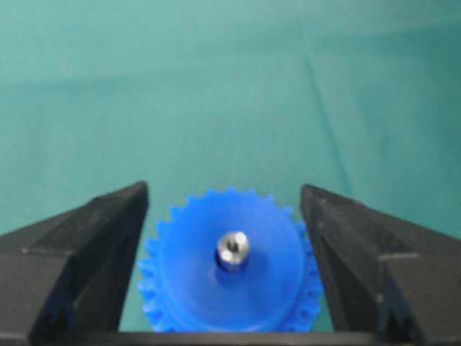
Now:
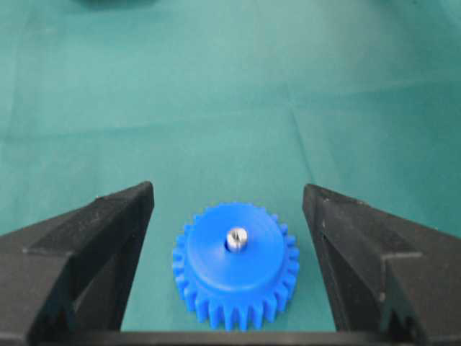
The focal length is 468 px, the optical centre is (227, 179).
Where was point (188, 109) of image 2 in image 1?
[167, 54]
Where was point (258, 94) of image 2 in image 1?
[261, 34]
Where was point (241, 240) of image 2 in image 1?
[241, 252]
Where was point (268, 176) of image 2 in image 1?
[275, 147]
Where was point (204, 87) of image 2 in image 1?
[189, 25]
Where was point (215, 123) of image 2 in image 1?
[203, 73]
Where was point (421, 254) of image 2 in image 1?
on the gripper
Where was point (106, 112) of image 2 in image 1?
[58, 58]
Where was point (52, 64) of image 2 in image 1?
out of view
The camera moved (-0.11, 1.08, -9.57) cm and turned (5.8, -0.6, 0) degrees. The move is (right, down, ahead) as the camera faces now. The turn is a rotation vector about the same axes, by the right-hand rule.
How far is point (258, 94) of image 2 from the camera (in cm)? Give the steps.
In image 1: (261, 34)
Lens distortion: small
Corrected for the turn = (261, 34) rotated by (-5.8, 0.6, 0) degrees = (265, 84)
Disparity in y = 84 - 94 = -10 px
Pixels from centre = 84 - 179 = -95 px
Depth = (focal length × move down - pixels from centre × move ahead) / disparity = (468 × 1.08 - (-95) × (-9.57)) / (-10) = (505.44 - 909.15) / (-10) = -403.71 / (-10) = 40.4 cm
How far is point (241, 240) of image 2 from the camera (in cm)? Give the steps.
In image 1: (241, 252)
Lens distortion: small
Corrected for the turn = (241, 252) rotated by (-5.8, 0.6, 0) degrees = (246, 302)
Disparity in y = 302 - 240 = 62 px
Pixels from centre = 302 - 179 = 123 px
Depth = (focal length × move down - pixels from centre × move ahead) / disparity = (468 × 1.08 - 123 × (-9.57)) / 62 = (505.44 - (-1177.11)) / 62 = 1682.55 / 62 = 27.1 cm
